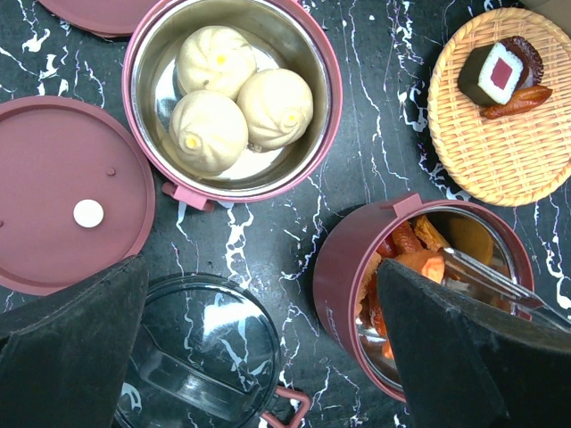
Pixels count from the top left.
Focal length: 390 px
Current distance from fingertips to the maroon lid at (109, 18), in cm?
24.2 cm
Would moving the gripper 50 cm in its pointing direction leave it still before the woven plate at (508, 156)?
no
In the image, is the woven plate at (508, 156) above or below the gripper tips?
above
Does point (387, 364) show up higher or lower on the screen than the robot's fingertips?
lower
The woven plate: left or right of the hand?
right
